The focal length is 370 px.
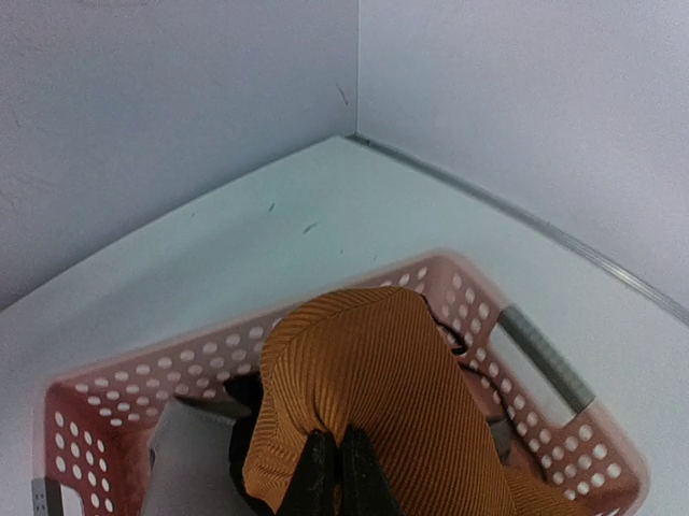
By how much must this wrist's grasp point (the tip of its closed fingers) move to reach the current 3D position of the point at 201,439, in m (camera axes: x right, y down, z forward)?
(-0.073, 0.045, 0.079)

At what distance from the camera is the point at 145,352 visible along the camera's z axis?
0.624 feet

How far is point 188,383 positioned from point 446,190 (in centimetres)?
38.0

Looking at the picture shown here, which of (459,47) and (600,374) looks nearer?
(600,374)

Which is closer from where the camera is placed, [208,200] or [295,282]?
[295,282]

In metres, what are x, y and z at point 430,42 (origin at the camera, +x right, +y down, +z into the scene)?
(0.126, -0.295, 0.434)

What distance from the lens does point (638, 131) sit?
0.29 metres

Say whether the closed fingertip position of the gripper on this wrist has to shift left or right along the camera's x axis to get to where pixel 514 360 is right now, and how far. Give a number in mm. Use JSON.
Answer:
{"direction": "right", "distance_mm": 110}

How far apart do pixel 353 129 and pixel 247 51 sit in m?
0.26

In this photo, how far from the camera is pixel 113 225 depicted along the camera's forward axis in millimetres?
388

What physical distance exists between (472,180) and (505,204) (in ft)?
0.22

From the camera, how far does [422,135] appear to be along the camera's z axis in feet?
1.73

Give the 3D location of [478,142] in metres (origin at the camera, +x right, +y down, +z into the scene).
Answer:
(0.192, -0.159, 0.462)

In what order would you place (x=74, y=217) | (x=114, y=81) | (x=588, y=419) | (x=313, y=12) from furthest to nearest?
(x=313, y=12)
(x=74, y=217)
(x=114, y=81)
(x=588, y=419)

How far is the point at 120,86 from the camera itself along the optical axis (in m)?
0.32

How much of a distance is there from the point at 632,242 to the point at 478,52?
304 mm

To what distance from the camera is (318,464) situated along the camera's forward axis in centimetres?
7.3

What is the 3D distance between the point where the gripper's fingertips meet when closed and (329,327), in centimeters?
3.3

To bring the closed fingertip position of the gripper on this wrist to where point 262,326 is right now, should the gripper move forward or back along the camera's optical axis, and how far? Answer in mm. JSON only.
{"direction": "forward", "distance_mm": 126}

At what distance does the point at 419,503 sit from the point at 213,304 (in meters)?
0.28

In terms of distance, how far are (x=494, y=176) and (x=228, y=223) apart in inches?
13.88

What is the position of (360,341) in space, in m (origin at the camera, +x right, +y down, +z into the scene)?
(0.006, 0.023, 0.101)

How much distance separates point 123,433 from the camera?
0.22 metres

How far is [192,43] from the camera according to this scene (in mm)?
351

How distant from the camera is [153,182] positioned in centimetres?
40.4

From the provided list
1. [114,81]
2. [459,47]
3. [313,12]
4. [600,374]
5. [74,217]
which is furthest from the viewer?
[313,12]

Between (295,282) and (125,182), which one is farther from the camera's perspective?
(125,182)
